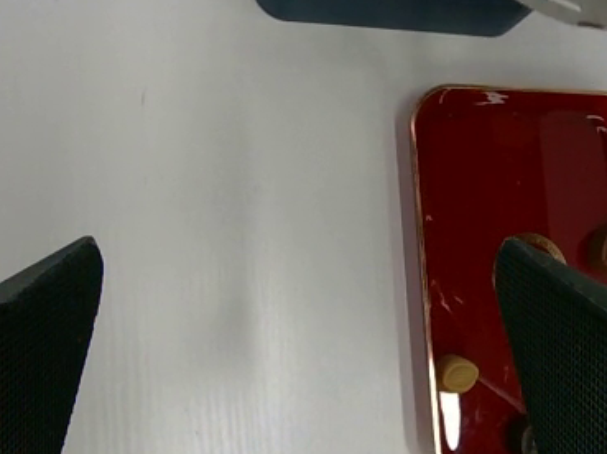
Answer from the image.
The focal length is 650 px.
State whether the tray at (x=546, y=166) appears left or right of the gripper.
Answer:
right
Guess how far the tray at (x=546, y=166) is from the lens. (Unit: inches) Leave out the unit.
Answer:
17
